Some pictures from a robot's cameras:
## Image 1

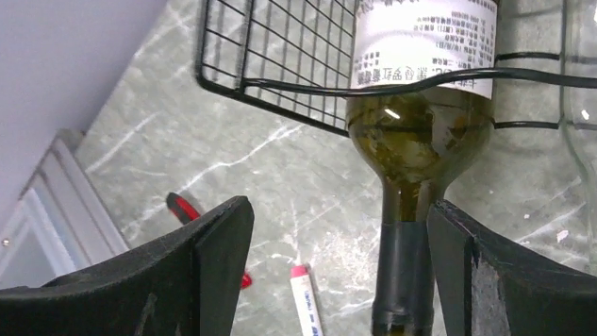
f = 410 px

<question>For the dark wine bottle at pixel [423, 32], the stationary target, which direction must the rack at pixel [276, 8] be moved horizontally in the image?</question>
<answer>right</answer>
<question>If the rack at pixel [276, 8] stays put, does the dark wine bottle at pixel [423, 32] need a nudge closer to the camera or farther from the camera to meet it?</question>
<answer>farther</answer>
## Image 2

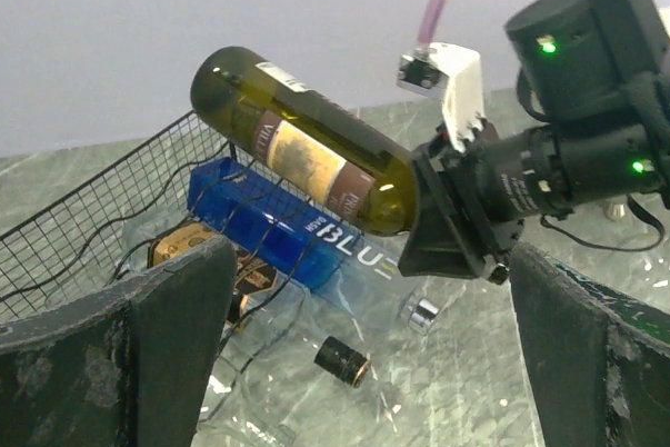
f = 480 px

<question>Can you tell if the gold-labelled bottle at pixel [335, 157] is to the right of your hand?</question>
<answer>nope</answer>
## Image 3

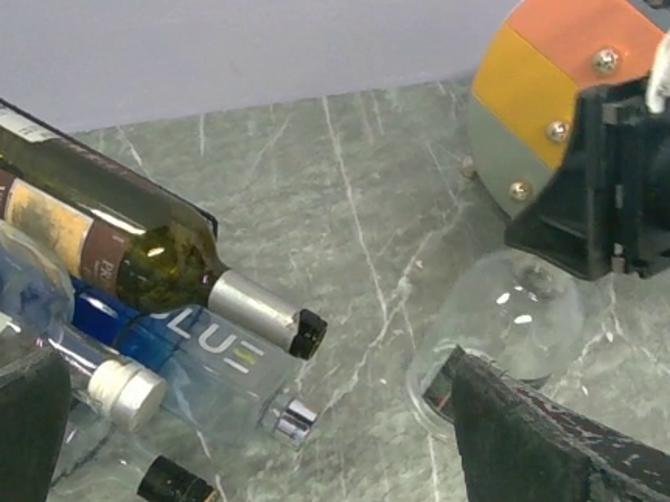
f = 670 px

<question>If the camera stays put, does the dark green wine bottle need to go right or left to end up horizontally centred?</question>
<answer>right</answer>
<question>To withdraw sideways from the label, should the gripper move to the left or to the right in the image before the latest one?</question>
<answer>right</answer>
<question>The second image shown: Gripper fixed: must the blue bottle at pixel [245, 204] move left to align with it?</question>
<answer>nope</answer>
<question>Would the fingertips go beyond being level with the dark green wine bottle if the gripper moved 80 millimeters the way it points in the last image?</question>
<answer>nope</answer>
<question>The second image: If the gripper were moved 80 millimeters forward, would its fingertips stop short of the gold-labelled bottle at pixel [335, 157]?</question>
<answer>yep</answer>
